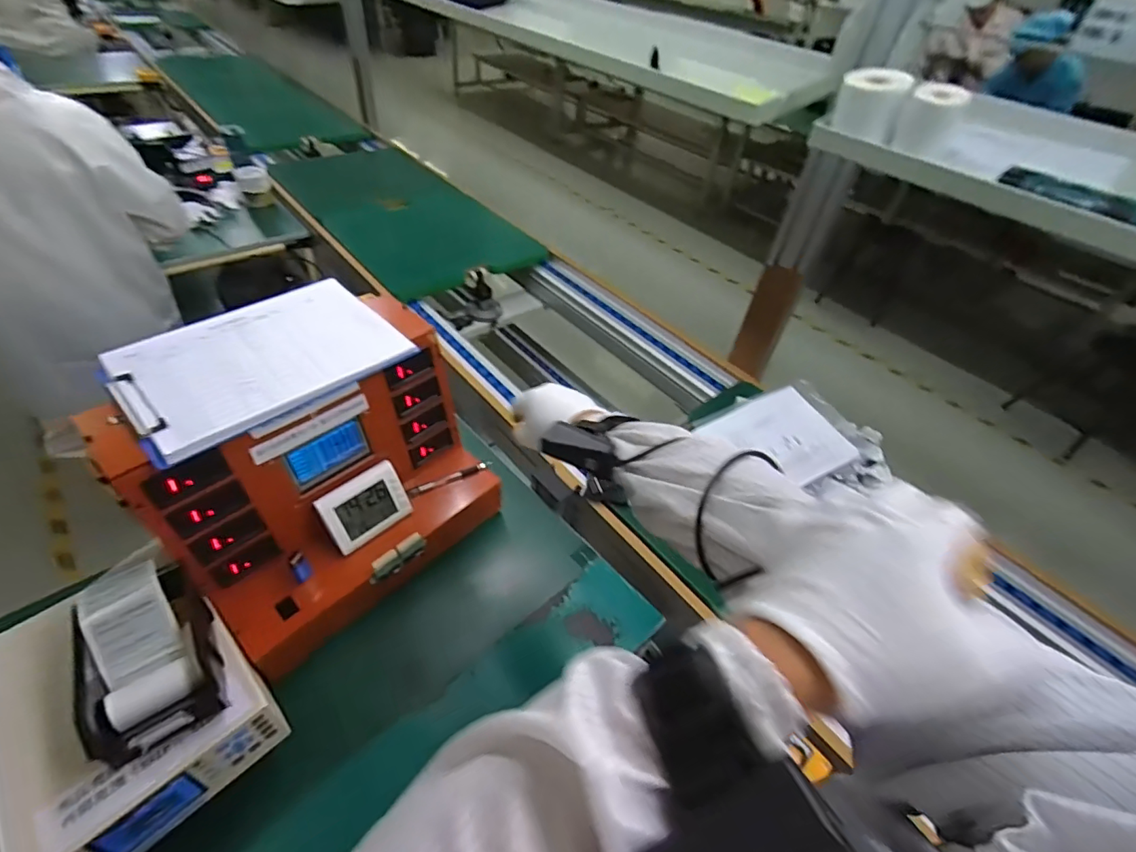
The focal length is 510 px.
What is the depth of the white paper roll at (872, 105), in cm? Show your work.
Edge pixels: (885, 68), (853, 137)
Actual span ~ 9.7 cm
Apparent span = sqrt((885 - 853)**2 + (137 - 68)**2) = 76 px
Depth = focal length * actual span / apparent span = 510 * 9.7 / 76 = 65.1 cm
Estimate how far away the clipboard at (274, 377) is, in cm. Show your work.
Edge pixels: (128, 423), (382, 316)
Actual span ~ 35.1 cm
Apparent span = sqrt((382 - 128)**2 + (423 - 316)**2) = 276 px
Depth = focal length * actual span / apparent span = 510 * 35.1 / 276 = 64.9 cm
